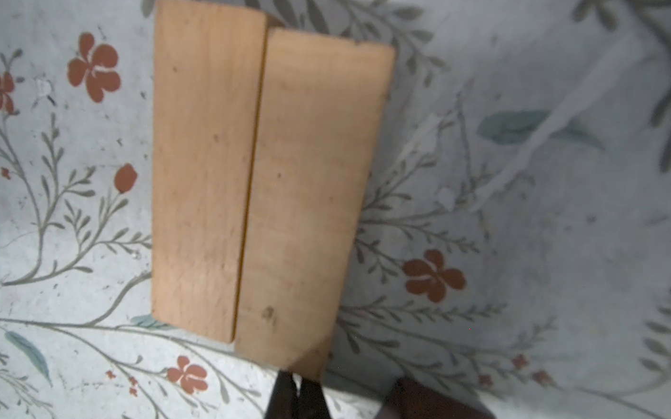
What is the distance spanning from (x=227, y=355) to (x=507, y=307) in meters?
0.08

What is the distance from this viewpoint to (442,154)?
0.253 feet

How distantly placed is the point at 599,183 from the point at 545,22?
0.03 meters

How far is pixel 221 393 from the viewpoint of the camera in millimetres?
109

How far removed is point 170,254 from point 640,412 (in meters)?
0.12

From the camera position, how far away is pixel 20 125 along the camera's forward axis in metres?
0.09

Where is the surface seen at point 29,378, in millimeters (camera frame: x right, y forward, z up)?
(-129, 122, -67)

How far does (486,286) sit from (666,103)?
48mm

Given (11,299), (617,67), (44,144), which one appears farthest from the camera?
(11,299)

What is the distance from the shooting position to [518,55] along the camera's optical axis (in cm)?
7.0

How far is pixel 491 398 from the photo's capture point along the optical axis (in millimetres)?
95

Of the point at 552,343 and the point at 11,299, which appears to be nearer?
the point at 552,343

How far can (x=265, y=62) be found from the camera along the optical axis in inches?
2.46

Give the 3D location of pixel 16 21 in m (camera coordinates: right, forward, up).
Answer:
(-0.089, 0.079, 0.050)

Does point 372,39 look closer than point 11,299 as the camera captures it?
Yes

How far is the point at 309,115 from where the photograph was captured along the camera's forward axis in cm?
6.4

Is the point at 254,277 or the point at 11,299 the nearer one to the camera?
the point at 254,277

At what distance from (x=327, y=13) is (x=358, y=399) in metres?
0.10

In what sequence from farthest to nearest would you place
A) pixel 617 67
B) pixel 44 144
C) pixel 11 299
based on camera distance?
pixel 11 299 → pixel 44 144 → pixel 617 67

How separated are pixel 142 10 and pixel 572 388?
14.2 centimetres

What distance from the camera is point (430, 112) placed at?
0.07 metres

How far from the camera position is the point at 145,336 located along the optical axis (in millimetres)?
106

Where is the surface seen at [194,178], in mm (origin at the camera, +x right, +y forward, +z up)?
(-33, 71, 7)
